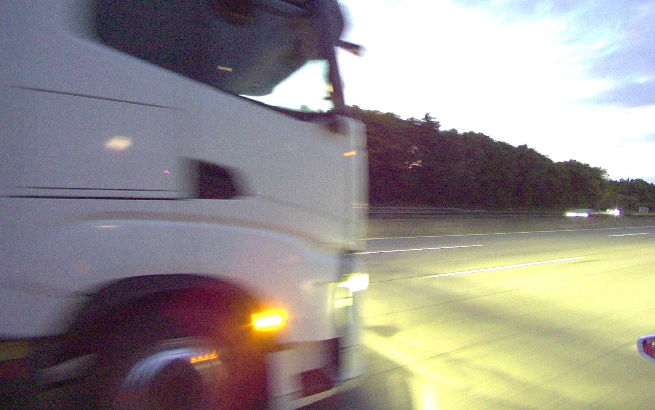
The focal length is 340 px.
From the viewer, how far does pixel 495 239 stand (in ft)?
53.6

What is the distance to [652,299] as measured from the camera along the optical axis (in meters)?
5.84

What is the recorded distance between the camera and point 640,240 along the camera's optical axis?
677 inches

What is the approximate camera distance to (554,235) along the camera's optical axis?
19017mm

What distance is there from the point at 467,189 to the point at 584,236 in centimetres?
4153

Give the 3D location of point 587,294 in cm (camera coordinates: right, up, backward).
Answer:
(464, -151, -604)

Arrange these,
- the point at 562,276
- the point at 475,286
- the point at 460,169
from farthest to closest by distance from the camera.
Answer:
the point at 460,169 → the point at 562,276 → the point at 475,286

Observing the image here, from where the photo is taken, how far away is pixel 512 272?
8.05 m

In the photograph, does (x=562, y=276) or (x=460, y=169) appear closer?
(x=562, y=276)

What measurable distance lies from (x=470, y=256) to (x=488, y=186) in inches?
2134

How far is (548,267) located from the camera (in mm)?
8828

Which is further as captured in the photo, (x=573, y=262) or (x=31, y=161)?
(x=573, y=262)

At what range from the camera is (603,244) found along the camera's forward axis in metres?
14.9

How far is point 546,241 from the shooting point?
15.7 m

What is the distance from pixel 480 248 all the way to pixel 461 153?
4533 cm

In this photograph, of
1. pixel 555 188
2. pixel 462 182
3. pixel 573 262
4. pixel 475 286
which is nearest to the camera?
pixel 475 286

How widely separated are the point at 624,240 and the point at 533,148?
59.7m

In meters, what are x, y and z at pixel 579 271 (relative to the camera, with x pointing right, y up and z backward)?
(6.20, -1.52, -8.36)

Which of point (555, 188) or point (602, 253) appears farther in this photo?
point (555, 188)

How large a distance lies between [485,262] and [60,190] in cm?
970

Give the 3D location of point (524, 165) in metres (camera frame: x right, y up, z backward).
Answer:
(39.02, 8.01, -67.49)

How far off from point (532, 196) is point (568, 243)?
6281 centimetres

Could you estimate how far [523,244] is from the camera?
46.4 feet
